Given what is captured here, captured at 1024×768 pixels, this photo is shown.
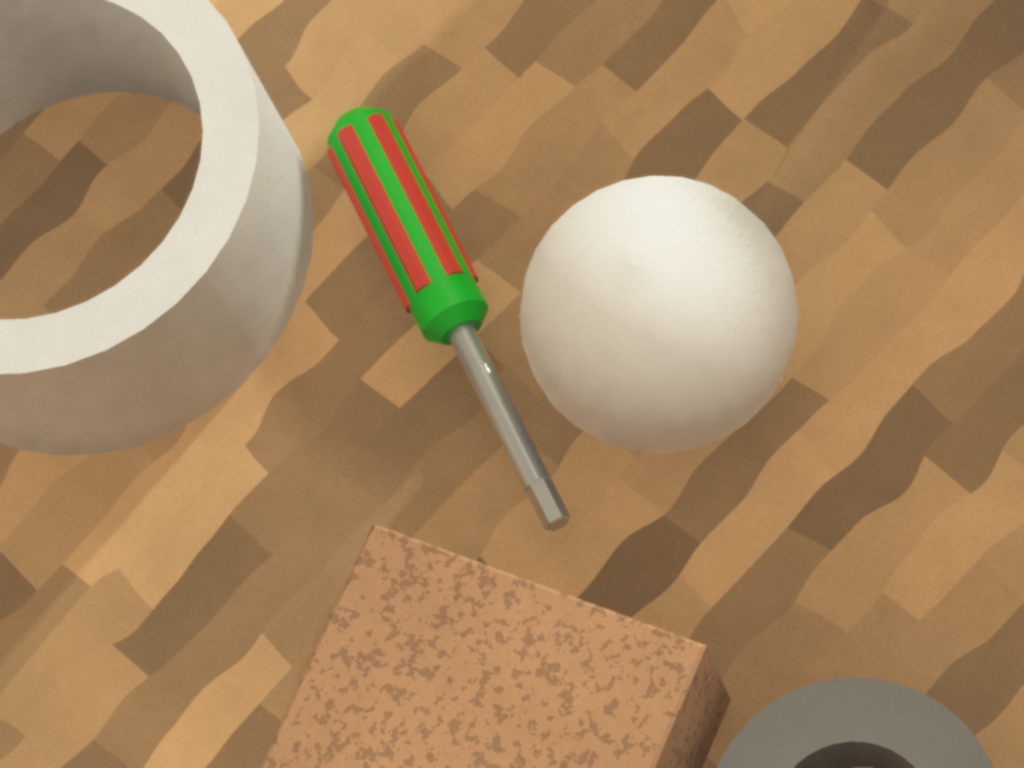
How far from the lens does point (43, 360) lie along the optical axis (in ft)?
2.23

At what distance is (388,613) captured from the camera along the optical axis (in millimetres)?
656

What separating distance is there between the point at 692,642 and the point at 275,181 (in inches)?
5.49

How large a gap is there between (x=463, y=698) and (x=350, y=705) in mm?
23

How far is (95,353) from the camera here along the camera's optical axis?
68.0 cm

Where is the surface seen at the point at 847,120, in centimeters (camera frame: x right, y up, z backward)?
(7.3, 5.7, -72.1)

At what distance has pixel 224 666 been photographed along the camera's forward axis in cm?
70.1

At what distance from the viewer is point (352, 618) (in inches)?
25.88

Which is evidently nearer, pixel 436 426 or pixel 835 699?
pixel 835 699

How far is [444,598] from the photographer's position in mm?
655

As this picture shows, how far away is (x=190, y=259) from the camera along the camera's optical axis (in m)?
0.68

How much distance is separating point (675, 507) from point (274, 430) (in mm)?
90

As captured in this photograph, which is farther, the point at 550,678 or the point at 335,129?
the point at 335,129

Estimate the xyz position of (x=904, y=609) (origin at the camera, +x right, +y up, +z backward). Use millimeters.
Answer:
(80, -46, -678)

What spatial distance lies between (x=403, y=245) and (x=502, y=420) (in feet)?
0.15

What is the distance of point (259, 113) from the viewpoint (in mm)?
695

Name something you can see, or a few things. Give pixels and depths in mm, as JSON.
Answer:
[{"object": "screwdriver", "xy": [432, 275], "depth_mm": 708}]
